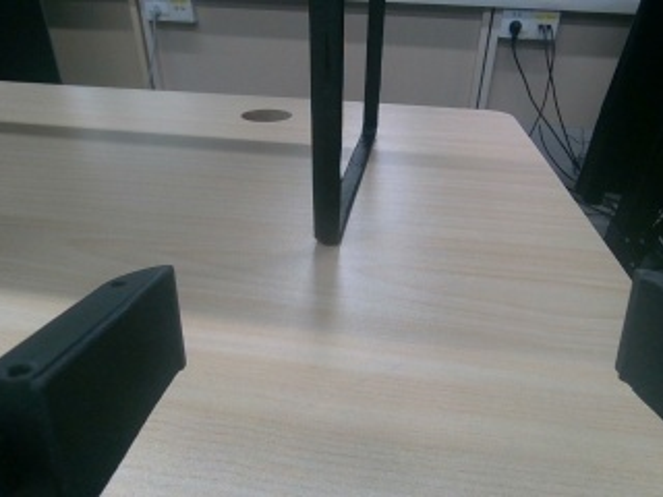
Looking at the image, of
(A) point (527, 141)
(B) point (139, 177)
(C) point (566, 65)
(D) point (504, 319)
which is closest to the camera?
(D) point (504, 319)

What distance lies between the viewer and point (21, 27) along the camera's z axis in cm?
124.3

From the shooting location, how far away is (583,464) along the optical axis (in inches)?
5.12

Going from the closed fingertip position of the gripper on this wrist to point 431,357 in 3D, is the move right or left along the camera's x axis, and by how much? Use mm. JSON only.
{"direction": "right", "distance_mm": 23}

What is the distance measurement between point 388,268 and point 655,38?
1287mm

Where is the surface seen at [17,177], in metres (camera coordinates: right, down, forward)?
(-0.216, -0.049, 0.322)

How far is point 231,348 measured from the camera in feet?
0.57

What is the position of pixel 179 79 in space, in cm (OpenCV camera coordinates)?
(-58.2, -64.9, 176.1)

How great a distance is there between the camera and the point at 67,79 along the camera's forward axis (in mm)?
1804

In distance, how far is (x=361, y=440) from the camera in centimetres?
14.0

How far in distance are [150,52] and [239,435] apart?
1.85 metres

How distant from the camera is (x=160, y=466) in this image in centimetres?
13.3

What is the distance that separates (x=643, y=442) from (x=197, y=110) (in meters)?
0.46

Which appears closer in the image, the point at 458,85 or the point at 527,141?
the point at 527,141

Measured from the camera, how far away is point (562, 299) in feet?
0.66

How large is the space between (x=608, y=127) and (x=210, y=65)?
1.37 meters

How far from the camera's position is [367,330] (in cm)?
18.4

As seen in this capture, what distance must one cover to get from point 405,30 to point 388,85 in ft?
0.62

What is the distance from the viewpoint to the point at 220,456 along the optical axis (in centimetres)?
13.5

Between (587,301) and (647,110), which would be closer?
(587,301)

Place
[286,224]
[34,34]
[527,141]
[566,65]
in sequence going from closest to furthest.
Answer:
[286,224]
[527,141]
[34,34]
[566,65]

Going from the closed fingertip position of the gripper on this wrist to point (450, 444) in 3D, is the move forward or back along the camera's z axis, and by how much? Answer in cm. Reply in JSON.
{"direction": "forward", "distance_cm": 2.6}

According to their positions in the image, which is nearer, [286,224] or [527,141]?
[286,224]

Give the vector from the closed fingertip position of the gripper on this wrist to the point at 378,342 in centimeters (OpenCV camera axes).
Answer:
(0.4, 3.1, 6.6)

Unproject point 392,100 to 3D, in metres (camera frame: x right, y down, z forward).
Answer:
(0.223, -0.534, 1.618)

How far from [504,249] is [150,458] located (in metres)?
0.19

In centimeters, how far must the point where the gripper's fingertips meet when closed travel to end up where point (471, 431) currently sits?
6.7
